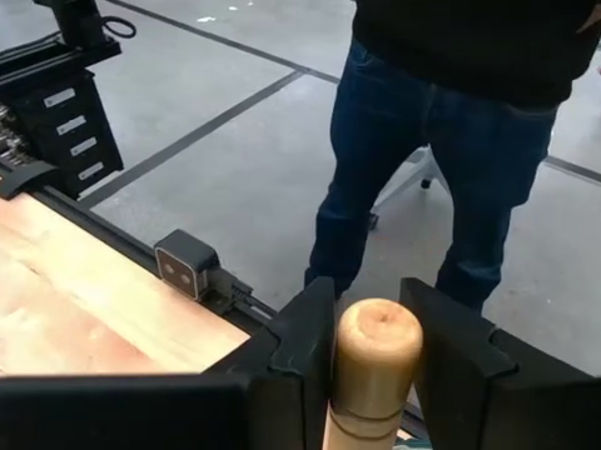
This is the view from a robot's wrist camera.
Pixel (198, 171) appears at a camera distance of 1.81 meters.
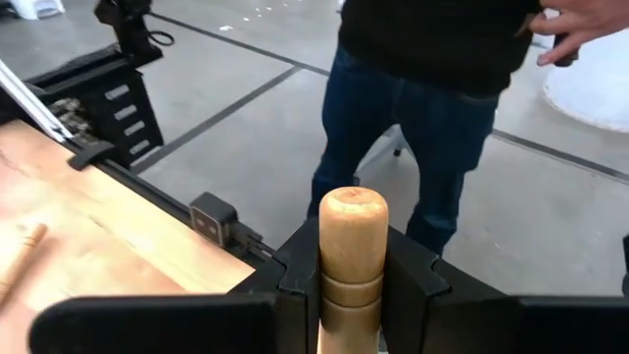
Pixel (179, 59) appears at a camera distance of 2.52 meters.
